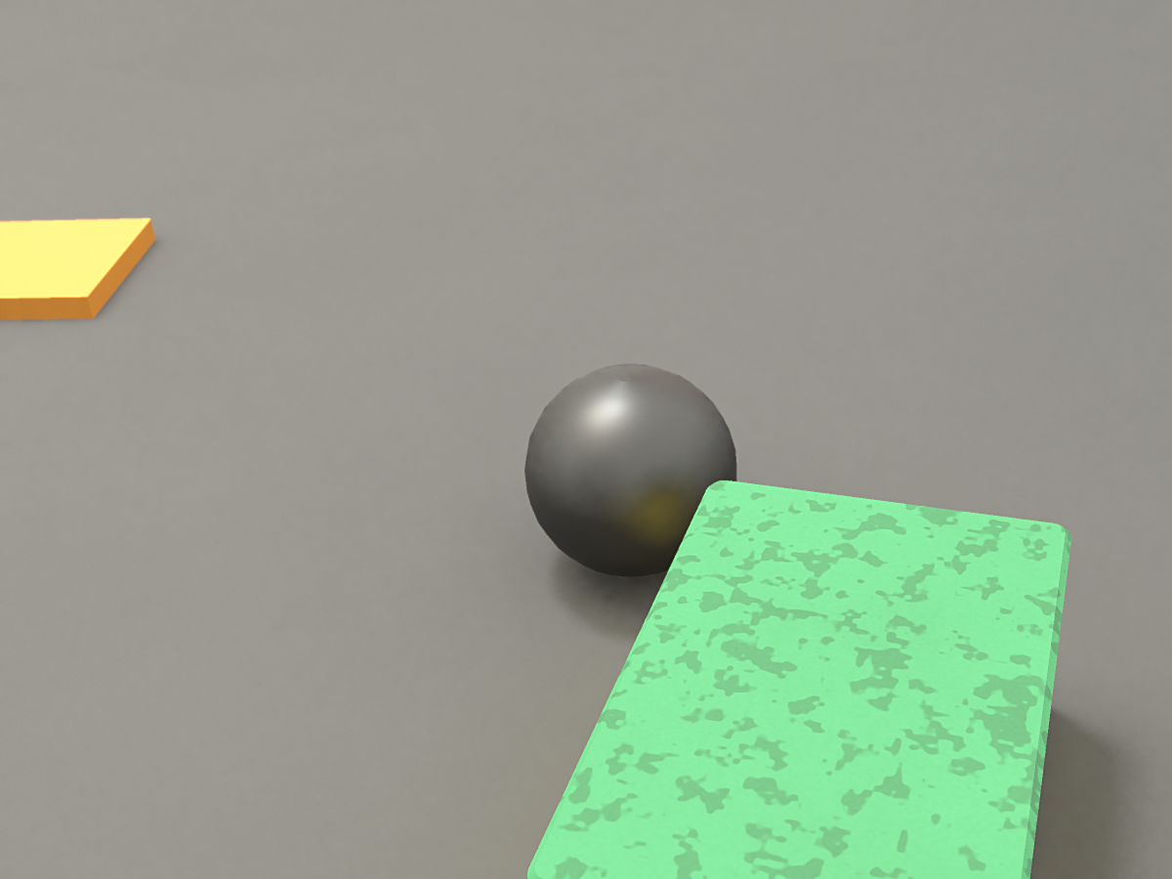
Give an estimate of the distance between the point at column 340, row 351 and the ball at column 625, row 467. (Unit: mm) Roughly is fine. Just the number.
131

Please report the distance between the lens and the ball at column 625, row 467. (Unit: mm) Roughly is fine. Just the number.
263

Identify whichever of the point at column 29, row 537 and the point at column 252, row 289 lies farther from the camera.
point at column 252, row 289

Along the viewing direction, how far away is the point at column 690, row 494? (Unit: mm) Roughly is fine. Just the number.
267

